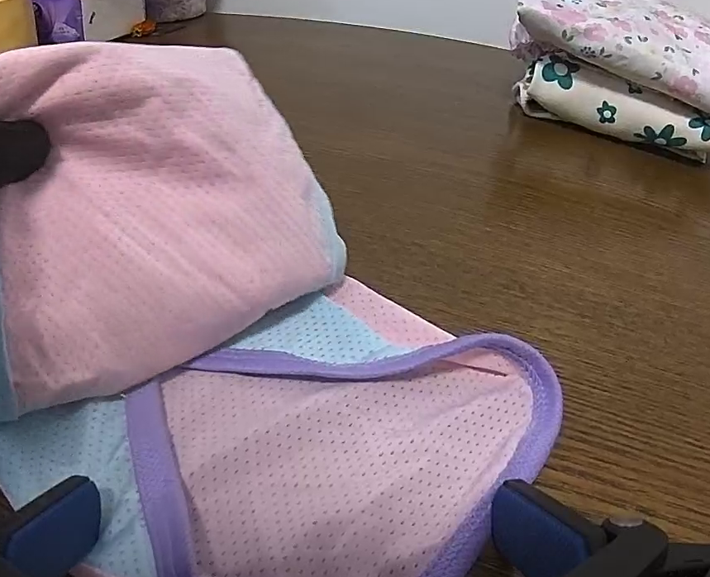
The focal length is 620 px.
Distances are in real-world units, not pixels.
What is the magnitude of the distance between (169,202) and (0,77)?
63 mm

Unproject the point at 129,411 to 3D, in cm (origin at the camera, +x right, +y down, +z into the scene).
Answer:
(-6.6, 3.5, 16.9)

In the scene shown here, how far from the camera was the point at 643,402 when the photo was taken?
195mm

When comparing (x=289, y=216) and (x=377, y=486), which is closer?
(x=377, y=486)

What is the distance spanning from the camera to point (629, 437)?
0.182 meters

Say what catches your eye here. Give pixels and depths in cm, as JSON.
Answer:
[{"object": "desk", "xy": [669, 312], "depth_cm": 24.1}, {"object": "garment", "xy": [231, 355], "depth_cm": 19.4}]

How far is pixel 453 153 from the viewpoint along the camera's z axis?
357 millimetres

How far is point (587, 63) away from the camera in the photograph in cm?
38.7

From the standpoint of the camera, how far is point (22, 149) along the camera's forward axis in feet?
0.479

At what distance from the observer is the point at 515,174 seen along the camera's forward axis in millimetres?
338

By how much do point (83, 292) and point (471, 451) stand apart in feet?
0.388

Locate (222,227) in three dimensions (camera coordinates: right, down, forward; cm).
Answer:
(-4.0, -1.9, 18.5)

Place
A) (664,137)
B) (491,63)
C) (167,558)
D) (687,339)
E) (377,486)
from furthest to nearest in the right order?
(491,63)
(664,137)
(687,339)
(377,486)
(167,558)

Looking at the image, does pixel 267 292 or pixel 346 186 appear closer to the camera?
pixel 267 292

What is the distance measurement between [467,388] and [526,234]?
0.383 feet

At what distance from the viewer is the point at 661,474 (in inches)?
6.67

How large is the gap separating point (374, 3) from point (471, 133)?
0.362 metres

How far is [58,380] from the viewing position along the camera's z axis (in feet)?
0.519
